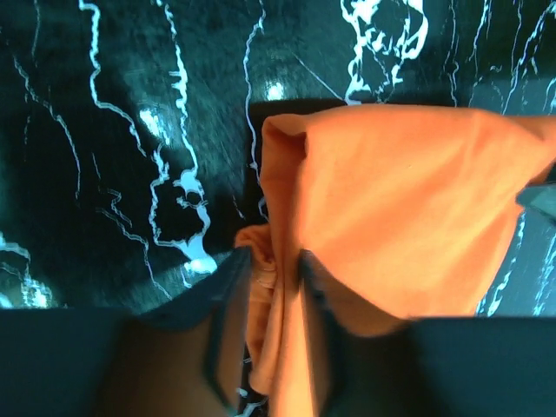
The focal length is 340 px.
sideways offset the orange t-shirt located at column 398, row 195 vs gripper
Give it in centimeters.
6.4 to the right
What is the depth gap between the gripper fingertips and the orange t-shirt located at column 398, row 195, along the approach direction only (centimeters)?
4.0
